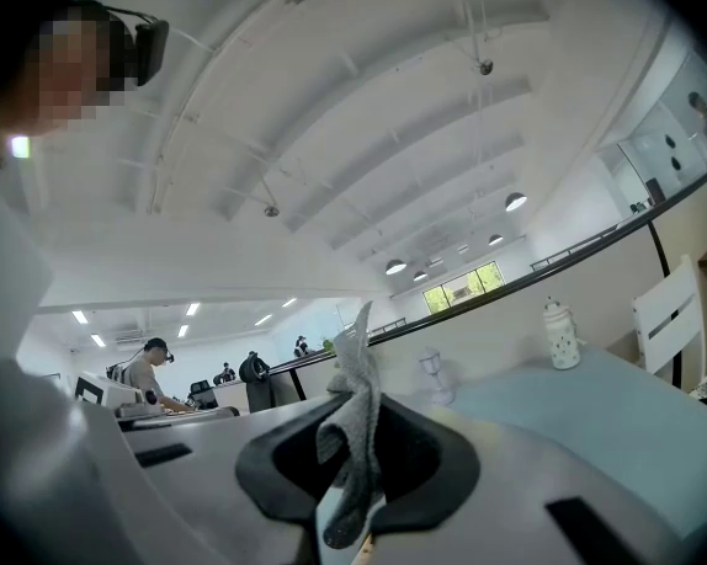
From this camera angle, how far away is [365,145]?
267.6 centimetres

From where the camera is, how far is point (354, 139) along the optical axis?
98.92 inches

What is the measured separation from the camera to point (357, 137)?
2479 mm

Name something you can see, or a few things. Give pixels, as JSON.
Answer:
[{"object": "grey cloth", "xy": [354, 433]}]

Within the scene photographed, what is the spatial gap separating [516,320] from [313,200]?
12.051 ft

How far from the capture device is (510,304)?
0.469 meters

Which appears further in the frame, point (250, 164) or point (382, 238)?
point (382, 238)

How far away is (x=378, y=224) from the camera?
180.08 inches

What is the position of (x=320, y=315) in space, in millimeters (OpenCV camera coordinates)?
(-900, 905, 5017)

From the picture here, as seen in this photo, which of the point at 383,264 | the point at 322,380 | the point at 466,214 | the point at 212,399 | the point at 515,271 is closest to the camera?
the point at 322,380

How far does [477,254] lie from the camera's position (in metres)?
4.608

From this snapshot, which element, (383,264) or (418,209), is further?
(383,264)

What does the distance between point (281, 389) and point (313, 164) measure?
3048mm

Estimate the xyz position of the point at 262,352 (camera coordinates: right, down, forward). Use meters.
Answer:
(-2.527, 1.895, 4.690)

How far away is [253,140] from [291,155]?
20.93 inches

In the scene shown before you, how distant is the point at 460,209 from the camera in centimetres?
442.7

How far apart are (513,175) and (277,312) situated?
724.8 cm

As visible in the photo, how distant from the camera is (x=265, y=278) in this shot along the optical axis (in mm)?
2938
